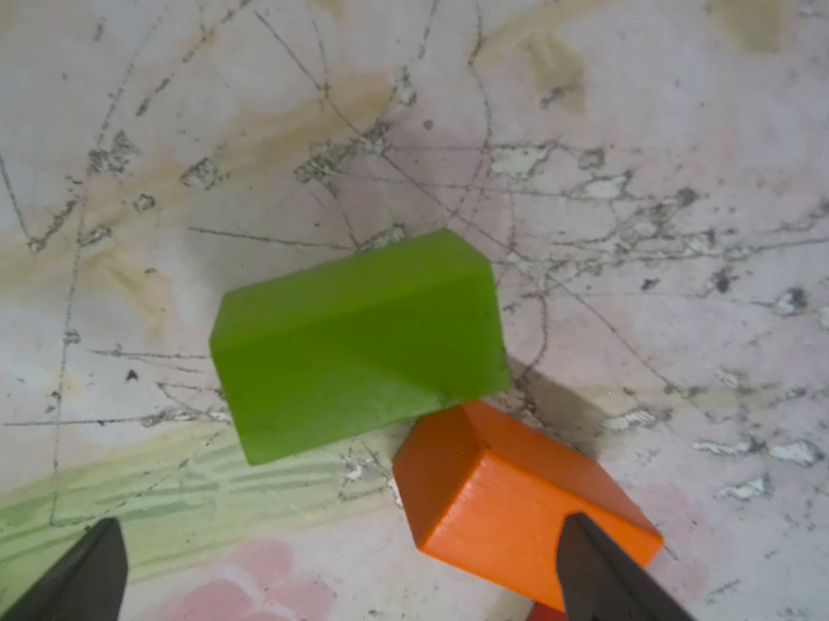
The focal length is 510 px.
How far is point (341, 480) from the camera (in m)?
0.15
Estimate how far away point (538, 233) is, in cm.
13.6
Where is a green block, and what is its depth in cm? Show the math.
Pixel: (365, 342)
Edges: (221, 385), (496, 302)
Size in pixels = sqrt((496 - 221)^2 + (385 - 302)^2) = 287 px
Real size: about 6.0 cm
Depth = focal length * real size / size in pixels = 510 * 6.0 / 287 = 10.7 cm
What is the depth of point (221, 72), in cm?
11.7
